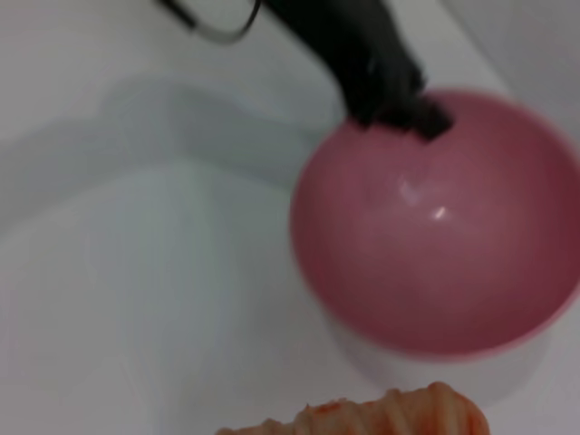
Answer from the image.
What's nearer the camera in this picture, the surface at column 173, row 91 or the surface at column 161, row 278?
surface at column 161, row 278

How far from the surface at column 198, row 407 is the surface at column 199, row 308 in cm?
6.0

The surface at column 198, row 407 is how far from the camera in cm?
31.7

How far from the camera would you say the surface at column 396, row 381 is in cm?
34.4

